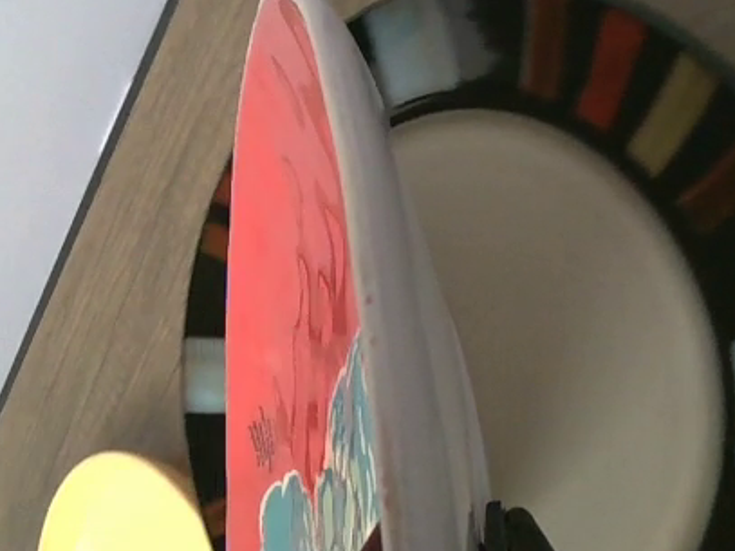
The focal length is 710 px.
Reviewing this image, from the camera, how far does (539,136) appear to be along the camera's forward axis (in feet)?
0.564

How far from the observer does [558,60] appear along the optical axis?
0.160m

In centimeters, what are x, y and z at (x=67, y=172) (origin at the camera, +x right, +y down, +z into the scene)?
(-17.4, -6.0, 43.3)

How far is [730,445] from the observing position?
138 mm

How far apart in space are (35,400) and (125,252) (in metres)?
0.142

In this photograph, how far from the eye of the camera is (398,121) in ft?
0.654

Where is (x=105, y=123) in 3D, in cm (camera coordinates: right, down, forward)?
(-14.8, -8.6, 42.2)

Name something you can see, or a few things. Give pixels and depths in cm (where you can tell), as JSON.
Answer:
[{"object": "cream plate", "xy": [593, 369], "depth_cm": 16.5}, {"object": "red-and-teal plate", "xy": [322, 387]}]

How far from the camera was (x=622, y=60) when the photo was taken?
0.484 feet

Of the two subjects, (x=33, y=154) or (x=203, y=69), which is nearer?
(x=203, y=69)

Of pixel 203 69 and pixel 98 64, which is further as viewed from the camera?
pixel 98 64

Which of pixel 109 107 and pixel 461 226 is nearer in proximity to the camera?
pixel 461 226

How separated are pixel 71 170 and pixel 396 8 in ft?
0.996

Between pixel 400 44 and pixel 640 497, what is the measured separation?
0.429 ft

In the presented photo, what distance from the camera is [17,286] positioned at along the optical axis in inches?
18.72

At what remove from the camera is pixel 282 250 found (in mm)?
184

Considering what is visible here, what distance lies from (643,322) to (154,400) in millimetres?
265

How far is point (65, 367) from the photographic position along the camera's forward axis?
1.388ft
